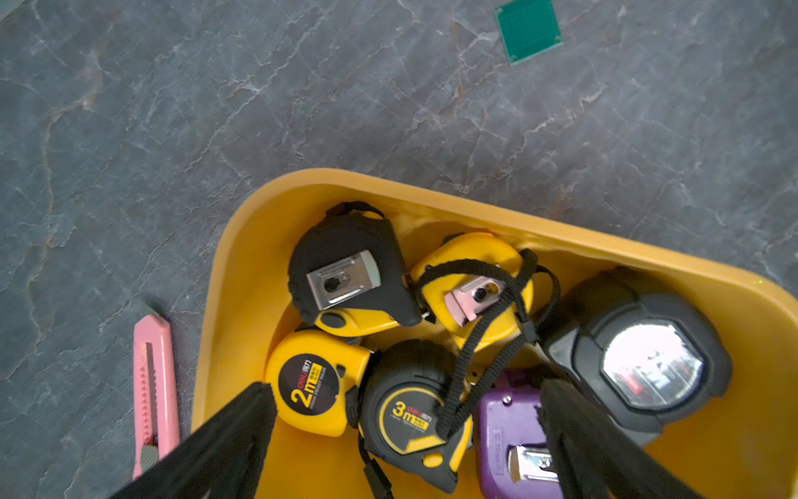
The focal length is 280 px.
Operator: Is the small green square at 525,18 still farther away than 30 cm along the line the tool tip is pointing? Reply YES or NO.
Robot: NO
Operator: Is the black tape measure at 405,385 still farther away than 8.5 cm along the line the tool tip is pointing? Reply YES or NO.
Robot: NO
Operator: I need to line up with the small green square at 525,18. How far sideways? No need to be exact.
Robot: 0.07 m to the right
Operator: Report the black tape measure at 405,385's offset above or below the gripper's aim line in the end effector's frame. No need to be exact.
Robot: 0.04 m down
